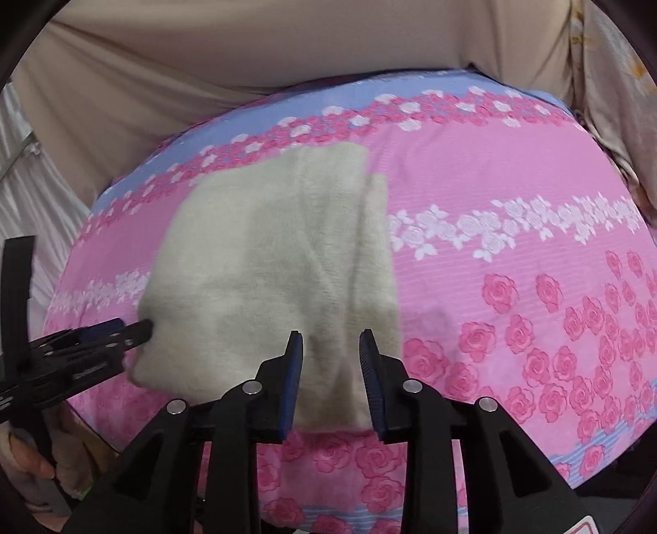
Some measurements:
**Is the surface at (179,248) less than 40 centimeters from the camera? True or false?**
true

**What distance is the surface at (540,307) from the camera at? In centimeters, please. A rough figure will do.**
16 centimeters

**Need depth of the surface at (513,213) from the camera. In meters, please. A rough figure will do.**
0.21 meters

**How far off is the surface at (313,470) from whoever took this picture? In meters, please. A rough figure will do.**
0.16 meters

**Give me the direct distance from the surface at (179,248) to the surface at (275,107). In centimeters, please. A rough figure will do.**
44 centimeters

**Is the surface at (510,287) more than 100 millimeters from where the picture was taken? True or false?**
true

